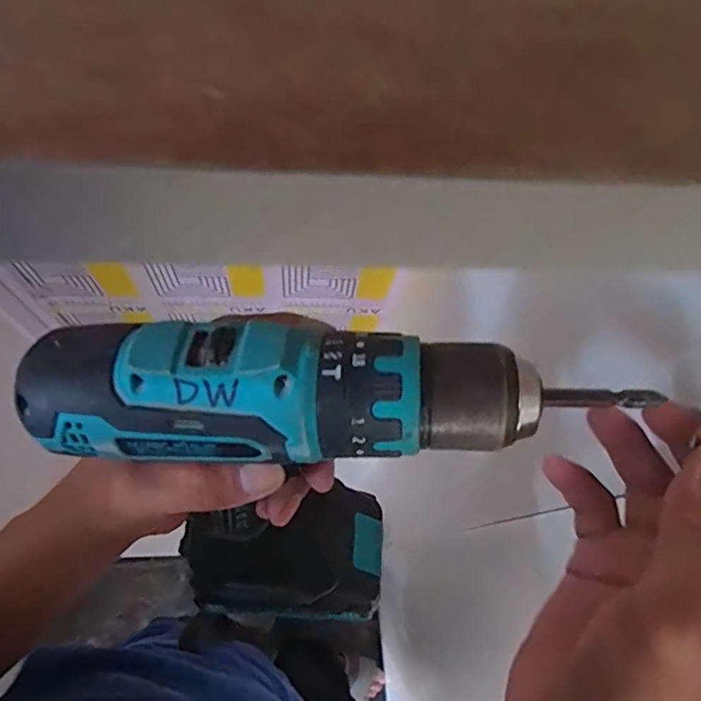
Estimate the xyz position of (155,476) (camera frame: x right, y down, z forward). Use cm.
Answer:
(-7.8, 5.0, 22.0)

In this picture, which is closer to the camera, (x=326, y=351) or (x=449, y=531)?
(x=326, y=351)

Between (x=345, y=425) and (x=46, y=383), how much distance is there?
0.356 feet

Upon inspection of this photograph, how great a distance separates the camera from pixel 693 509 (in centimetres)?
18.6

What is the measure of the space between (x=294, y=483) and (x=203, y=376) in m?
0.091

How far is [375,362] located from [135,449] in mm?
93

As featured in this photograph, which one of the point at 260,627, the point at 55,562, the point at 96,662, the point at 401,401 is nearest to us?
the point at 401,401

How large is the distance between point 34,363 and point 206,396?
0.220ft

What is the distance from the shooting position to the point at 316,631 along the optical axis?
3.950ft

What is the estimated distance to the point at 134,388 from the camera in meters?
0.192

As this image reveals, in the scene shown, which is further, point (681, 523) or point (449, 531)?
point (449, 531)

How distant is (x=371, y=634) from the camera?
1.209 metres

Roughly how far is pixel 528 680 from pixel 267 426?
0.140 m

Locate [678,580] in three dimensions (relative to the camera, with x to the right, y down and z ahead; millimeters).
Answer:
(105, 74, 178)

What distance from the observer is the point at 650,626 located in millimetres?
175

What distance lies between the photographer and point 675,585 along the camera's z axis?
17.7 cm

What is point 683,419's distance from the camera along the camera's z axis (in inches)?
8.16

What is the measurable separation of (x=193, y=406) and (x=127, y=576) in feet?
4.160

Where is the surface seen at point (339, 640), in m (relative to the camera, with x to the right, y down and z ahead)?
(-0.023, 0.625, 1.193)

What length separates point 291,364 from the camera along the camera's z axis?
185 mm

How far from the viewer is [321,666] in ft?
3.668

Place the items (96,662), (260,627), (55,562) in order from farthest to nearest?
(260,627), (96,662), (55,562)

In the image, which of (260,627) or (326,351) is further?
(260,627)
